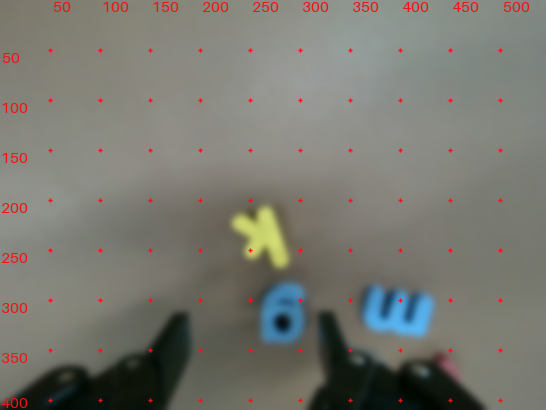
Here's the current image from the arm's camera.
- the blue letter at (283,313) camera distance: 182 millimeters
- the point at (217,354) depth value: 193 millimeters
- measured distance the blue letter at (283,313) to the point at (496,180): 136 millimeters
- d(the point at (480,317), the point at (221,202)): 163 millimeters
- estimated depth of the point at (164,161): 175 millimeters
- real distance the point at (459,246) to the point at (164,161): 168 millimeters
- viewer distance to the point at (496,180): 177 millimeters
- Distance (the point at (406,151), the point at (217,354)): 156 millimeters
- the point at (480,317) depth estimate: 190 millimeters
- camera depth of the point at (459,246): 183 millimeters
